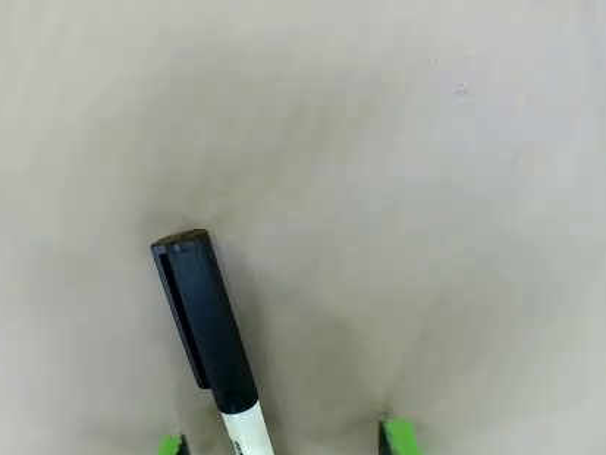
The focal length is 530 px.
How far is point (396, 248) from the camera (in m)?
0.14
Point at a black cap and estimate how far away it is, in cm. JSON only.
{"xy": [184, 256], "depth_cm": 12.9}
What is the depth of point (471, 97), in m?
0.12
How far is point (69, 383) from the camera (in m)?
0.16
